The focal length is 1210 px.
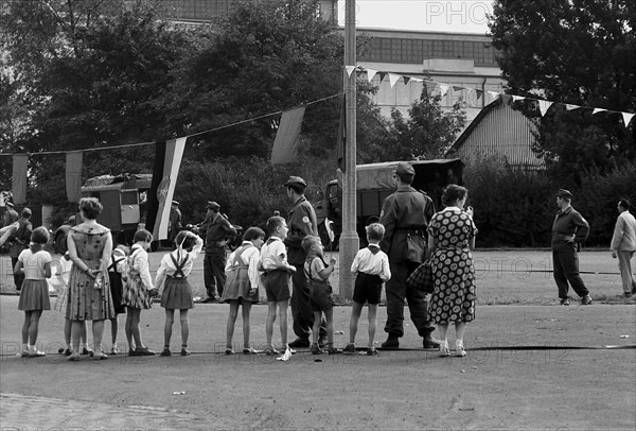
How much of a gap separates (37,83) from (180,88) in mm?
11646

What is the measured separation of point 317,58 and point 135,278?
46.6 metres

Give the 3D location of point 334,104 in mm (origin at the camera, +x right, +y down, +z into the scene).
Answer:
(793, -5345, 58312)

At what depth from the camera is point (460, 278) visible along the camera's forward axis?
1262 centimetres

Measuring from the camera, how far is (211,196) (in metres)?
51.9

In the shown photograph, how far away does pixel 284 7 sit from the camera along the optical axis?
61406mm

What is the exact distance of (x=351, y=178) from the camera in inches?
750

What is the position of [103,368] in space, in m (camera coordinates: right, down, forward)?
(-2.28, 1.63, 12.85)

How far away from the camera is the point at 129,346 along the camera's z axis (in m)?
13.9

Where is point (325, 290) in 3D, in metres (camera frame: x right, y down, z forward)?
(0.09, 0.81, 13.14)

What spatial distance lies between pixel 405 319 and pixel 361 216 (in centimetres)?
2420

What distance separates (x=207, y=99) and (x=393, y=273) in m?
44.0

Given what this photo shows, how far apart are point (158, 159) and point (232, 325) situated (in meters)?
9.25

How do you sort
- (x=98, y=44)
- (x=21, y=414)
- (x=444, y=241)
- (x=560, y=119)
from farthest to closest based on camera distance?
(x=98, y=44), (x=560, y=119), (x=444, y=241), (x=21, y=414)

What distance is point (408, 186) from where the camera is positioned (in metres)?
13.5

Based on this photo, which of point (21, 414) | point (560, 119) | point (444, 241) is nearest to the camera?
point (21, 414)

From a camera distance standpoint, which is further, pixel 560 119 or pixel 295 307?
pixel 560 119

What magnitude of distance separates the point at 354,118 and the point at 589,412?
9.65 metres

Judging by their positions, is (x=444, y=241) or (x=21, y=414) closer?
(x=21, y=414)

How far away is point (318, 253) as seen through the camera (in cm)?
1318

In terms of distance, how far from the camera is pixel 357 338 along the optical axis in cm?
1471

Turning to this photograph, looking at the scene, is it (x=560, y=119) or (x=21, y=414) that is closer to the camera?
(x=21, y=414)

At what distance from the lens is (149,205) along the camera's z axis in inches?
901
